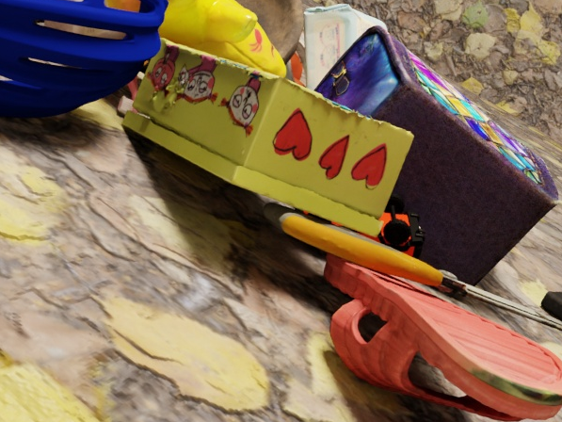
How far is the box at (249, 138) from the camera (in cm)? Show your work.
Opposite edges: (137, 89), (394, 186)
Actual size ≈ 20.0 cm
Size in pixels = sqrt((394 - 137)^2 + (186 - 89)^2) = 275 px
Focal length ≈ 860 px
Distance from the camera = focal length * actual size / size in pixels = 860 * 20.0 / 275 = 62.5 cm
